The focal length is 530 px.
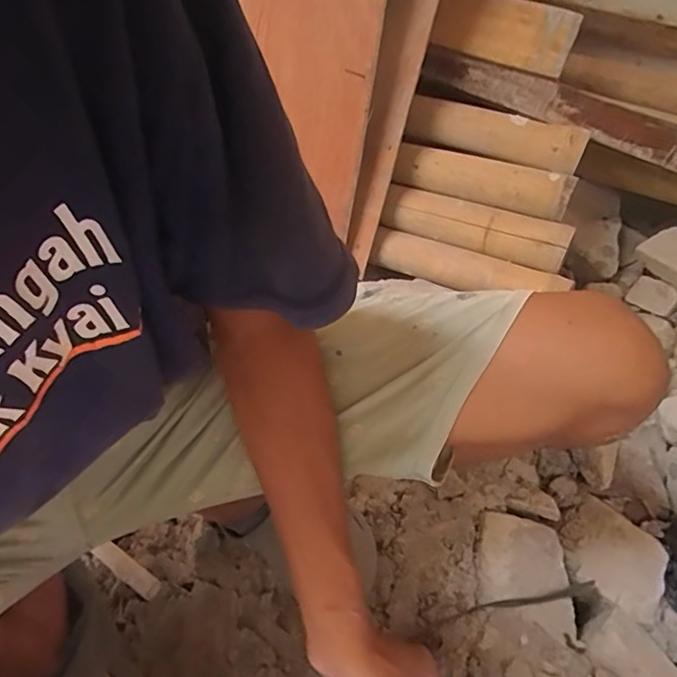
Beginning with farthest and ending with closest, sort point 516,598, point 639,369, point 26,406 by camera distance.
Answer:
point 516,598
point 639,369
point 26,406

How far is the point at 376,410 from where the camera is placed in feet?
1.35

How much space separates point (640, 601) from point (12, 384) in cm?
69.1

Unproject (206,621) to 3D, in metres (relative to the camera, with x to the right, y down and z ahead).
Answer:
(-0.149, 0.321, 0.600)

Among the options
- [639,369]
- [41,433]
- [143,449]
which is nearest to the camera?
[41,433]

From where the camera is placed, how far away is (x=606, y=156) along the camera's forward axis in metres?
0.89

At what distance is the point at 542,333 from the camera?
0.39 meters

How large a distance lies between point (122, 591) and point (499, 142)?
33.52 inches

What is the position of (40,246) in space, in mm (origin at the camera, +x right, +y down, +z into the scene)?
(-115, -36, 204)

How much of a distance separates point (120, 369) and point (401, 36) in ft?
2.54

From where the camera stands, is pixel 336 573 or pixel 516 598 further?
pixel 516 598

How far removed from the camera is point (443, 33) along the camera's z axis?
0.93 meters

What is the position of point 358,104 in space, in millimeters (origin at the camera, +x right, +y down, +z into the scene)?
(31, -360, 809)

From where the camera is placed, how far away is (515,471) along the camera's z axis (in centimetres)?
66.4

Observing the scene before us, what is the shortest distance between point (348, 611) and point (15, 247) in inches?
13.16

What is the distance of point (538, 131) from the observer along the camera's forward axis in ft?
2.79

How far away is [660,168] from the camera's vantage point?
84.5 cm

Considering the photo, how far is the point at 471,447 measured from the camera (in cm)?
43.1

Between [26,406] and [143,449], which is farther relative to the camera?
[143,449]

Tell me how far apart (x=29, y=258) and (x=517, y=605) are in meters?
0.59

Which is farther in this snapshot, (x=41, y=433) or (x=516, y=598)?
(x=516, y=598)

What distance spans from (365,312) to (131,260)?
0.24 m

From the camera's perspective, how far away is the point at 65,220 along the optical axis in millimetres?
205
